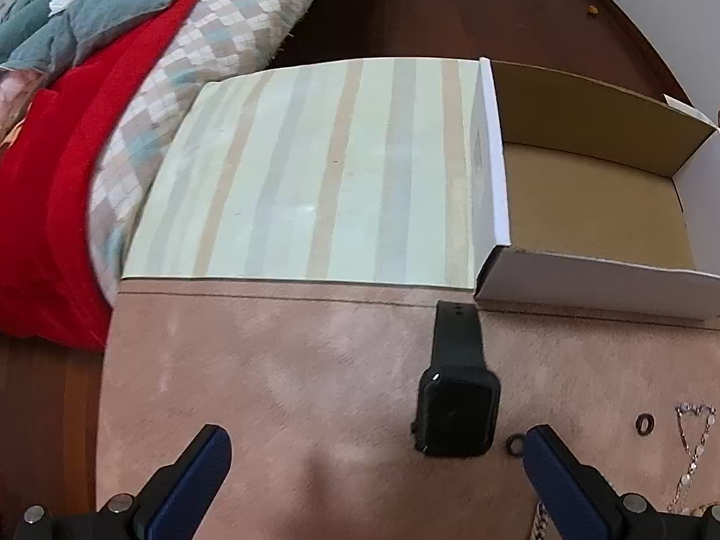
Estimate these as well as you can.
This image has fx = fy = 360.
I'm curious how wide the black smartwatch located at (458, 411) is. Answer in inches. Probably around 1.3 inches.
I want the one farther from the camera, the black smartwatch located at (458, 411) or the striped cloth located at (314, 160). the striped cloth
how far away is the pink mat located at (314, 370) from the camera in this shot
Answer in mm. Somewhere near 192 millimetres.
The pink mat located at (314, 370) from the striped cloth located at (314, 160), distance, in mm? Around 141 millimetres.
